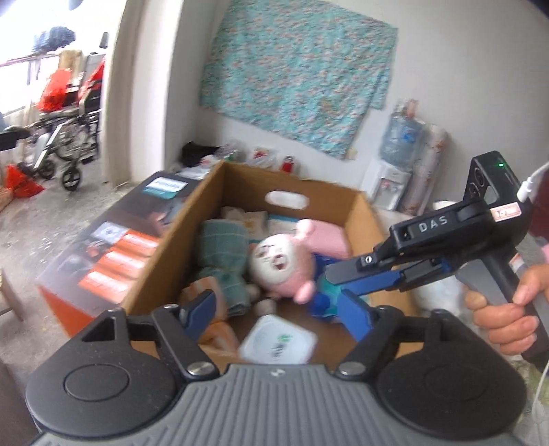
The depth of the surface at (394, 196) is 6 ft.
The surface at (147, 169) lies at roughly 5 ft from the camera.
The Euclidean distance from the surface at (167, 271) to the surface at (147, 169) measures 5 ft.
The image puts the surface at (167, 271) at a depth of 1 ft.
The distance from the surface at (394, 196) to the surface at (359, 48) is 4 ft.
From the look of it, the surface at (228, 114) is 6 ft from the camera.
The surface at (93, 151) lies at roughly 5 ft from the camera.
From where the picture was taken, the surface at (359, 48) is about 5 ft away.
